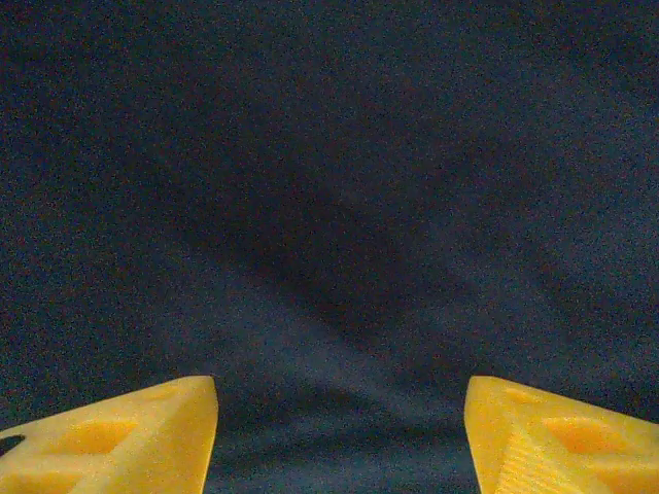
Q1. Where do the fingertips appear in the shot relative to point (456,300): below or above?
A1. below

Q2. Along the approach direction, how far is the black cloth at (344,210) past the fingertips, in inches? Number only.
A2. 2.2

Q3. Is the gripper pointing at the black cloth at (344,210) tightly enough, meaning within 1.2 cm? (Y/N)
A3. N

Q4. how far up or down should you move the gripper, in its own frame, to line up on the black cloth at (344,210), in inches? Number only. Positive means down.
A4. -1.0

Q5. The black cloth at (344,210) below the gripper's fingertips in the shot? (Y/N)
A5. N

